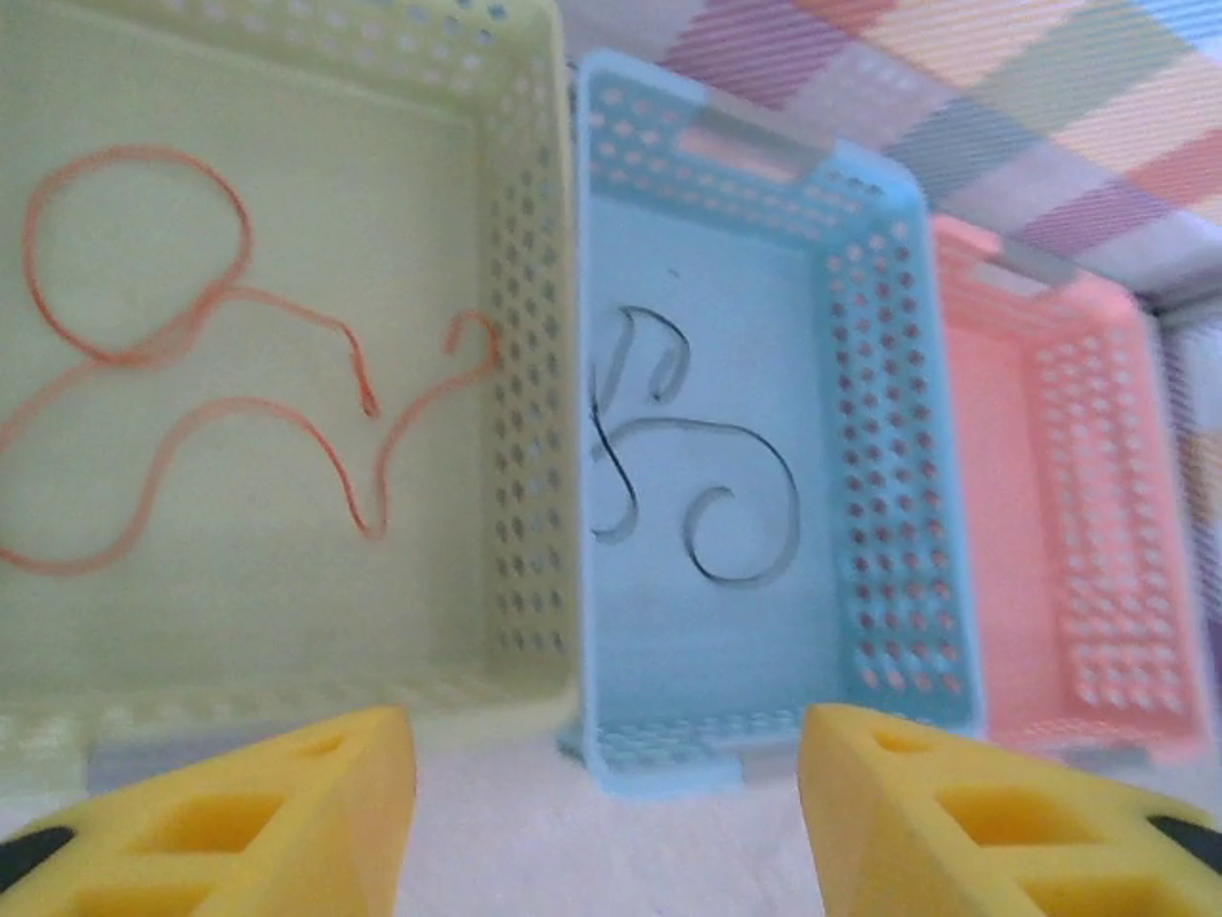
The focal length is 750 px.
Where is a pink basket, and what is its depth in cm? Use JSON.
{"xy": [1079, 562], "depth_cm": 50.6}
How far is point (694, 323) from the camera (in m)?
0.411
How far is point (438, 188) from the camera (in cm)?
35.1
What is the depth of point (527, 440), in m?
0.301
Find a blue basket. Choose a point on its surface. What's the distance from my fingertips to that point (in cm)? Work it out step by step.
Where the fingertips would meet: at (606, 745), depth ≈ 9.3 cm
Blue basket: at (774, 554), depth ≈ 40.7 cm
Ahead = object depth − fingertip depth = 40.7 − 9.3 = 31.4 cm
Right of the fingertips ≈ 9.4 cm
Down from the fingertips ≈ 1.6 cm
Total distance = √(ahead² + right² + down²) = √(31.4² + 9.4² + 1.6²) = 32.8 cm
